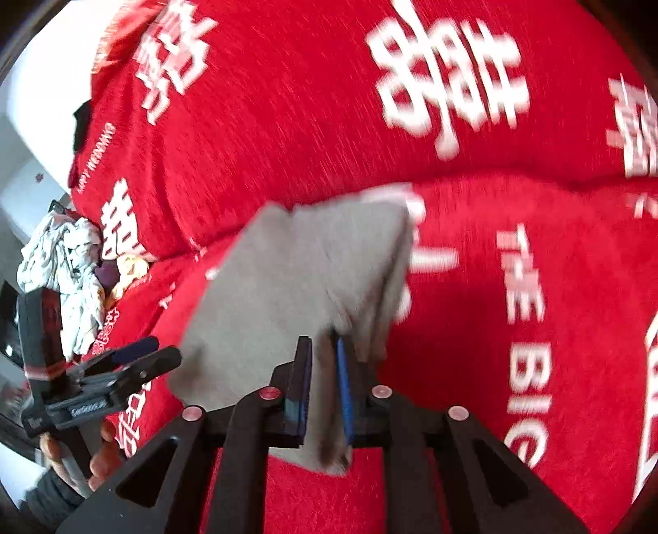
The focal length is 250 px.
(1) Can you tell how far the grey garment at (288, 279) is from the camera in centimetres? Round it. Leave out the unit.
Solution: 23
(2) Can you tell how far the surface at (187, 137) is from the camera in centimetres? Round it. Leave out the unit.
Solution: 34
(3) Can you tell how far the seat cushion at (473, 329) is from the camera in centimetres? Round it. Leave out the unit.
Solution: 16
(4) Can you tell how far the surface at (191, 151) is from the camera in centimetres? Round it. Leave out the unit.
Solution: 35
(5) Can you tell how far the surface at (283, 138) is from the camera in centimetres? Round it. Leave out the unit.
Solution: 30
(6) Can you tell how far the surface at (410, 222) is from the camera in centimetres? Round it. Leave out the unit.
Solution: 26
